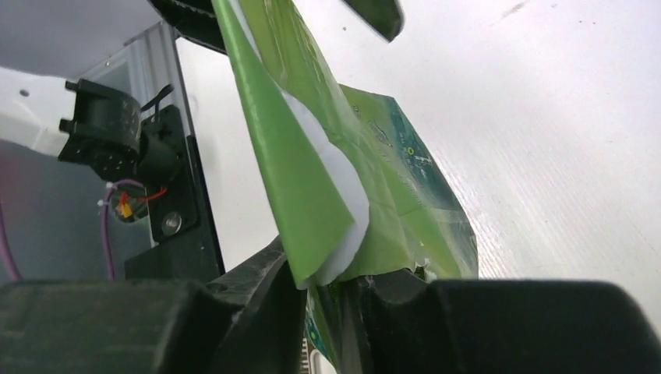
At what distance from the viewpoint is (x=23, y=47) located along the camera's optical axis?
0.544m

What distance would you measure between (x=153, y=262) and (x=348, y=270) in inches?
16.30

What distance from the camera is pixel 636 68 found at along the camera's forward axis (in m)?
0.318

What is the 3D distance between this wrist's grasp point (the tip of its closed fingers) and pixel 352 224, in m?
0.059

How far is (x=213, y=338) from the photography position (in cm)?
3.7

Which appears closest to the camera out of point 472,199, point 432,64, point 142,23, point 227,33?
point 227,33

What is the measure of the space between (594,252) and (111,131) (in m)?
0.467

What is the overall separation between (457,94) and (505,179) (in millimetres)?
108

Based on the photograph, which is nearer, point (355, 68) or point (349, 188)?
point (349, 188)

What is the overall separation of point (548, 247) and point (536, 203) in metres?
0.041

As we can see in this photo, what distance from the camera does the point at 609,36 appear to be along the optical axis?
33.5cm

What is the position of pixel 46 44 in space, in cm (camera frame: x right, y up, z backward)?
(-46.4, 23.3, -54.8)

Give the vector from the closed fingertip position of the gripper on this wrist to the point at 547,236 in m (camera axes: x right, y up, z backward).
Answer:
(0.199, -0.027, -0.149)

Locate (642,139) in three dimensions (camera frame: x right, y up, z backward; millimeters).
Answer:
(282, 42, -298)

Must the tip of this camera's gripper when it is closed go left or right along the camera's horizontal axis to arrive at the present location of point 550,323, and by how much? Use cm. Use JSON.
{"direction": "right", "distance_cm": 2.3}

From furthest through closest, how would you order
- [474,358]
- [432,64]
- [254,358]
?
[432,64] → [254,358] → [474,358]

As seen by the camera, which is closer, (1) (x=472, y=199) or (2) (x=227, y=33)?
(2) (x=227, y=33)

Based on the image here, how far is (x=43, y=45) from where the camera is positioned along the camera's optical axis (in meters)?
0.550

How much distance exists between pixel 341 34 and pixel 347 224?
417mm

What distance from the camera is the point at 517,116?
1.117 feet

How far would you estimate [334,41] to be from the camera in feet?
1.472

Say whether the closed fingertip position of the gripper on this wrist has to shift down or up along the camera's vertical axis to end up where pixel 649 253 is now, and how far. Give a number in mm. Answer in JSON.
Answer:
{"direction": "down", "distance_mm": 37}

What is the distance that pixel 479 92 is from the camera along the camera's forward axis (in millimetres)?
361

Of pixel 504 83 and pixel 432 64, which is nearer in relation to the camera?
pixel 504 83

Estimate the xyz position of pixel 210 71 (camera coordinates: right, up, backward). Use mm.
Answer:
(-178, 173, -508)

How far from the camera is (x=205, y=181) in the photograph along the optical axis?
450 millimetres

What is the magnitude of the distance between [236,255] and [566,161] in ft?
1.170
